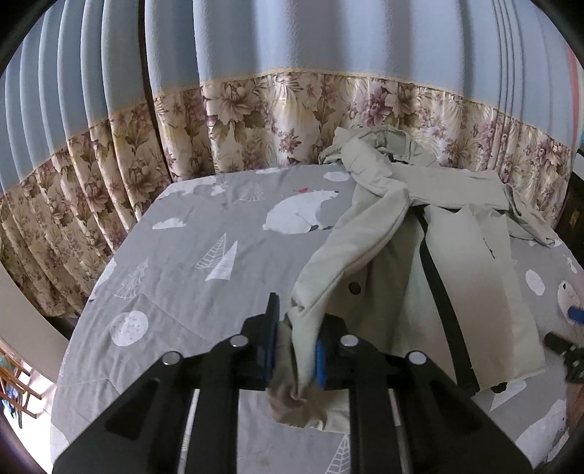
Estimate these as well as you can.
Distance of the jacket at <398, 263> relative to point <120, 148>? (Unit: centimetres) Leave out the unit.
68.0
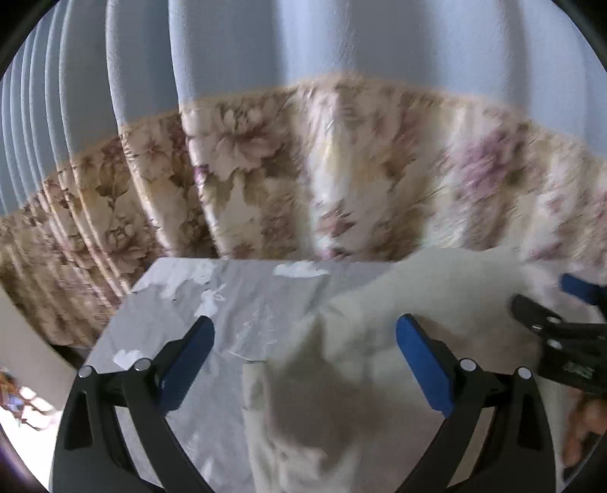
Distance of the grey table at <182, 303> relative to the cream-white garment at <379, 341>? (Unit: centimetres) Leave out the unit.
28.1
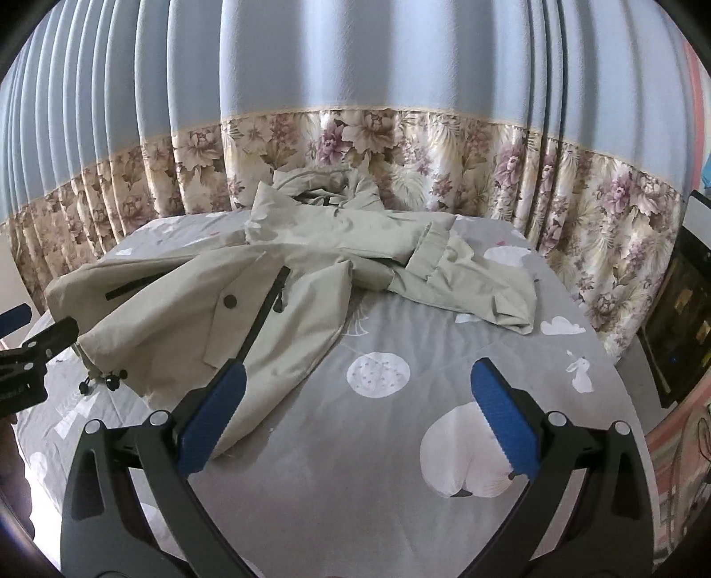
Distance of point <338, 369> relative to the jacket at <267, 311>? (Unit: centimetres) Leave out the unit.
10.4
